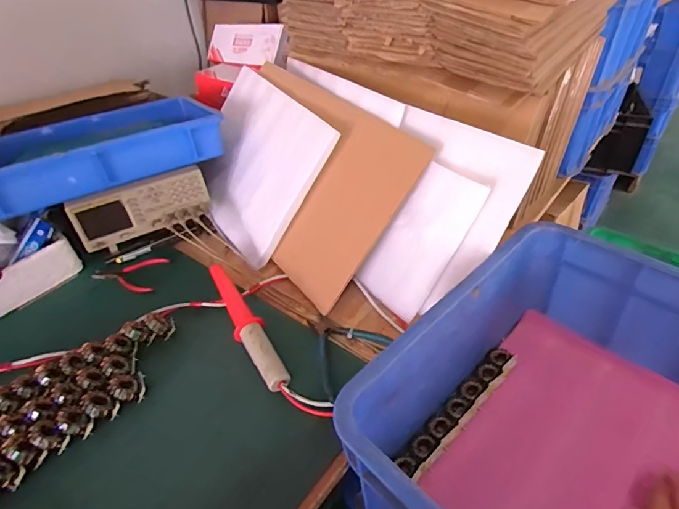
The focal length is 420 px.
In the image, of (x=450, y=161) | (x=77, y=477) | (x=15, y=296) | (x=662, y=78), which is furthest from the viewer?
(x=662, y=78)

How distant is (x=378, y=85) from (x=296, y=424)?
51.6 cm

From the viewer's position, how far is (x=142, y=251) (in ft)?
2.497

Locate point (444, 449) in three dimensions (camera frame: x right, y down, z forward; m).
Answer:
(0.134, 0.245, 0.527)

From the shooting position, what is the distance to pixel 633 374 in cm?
56.6

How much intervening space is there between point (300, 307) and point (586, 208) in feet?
4.329

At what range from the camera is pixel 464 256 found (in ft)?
1.839

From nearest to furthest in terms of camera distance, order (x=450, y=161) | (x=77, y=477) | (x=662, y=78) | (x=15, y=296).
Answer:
1. (x=77, y=477)
2. (x=450, y=161)
3. (x=15, y=296)
4. (x=662, y=78)

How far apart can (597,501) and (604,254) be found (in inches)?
11.33

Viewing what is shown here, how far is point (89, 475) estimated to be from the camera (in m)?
0.478

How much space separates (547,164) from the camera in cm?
76.2

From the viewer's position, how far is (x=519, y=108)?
578mm

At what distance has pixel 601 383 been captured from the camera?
56.2 cm

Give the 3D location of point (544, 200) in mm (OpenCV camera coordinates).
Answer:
(426, -112, 833)

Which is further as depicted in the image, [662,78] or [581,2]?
[662,78]

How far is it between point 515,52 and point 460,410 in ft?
1.498

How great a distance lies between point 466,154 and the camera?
0.556 m

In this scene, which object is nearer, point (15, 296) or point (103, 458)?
point (103, 458)

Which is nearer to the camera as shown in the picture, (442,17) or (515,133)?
(442,17)

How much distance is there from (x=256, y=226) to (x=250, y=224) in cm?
1.7

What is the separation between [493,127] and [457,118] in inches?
2.19

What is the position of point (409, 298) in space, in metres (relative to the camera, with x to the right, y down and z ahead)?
(0.103, 0.063, 0.597)

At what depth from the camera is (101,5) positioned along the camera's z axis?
3.577 feet
